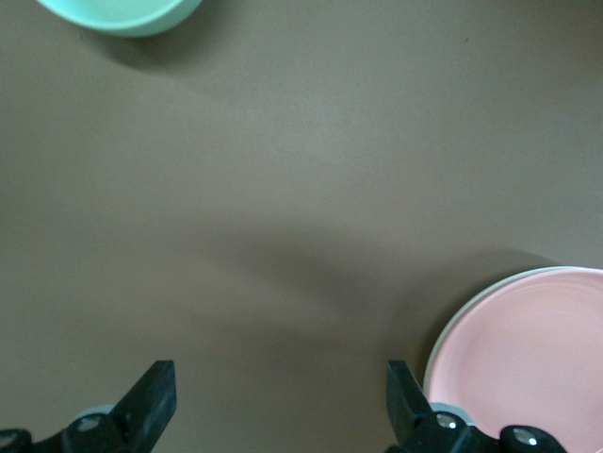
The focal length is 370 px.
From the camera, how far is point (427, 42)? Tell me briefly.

27.1 cm.

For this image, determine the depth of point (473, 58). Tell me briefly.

Close to 27.1 cm.

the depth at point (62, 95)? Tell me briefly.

It's 28.6 cm away.

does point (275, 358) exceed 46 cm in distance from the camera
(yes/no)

no

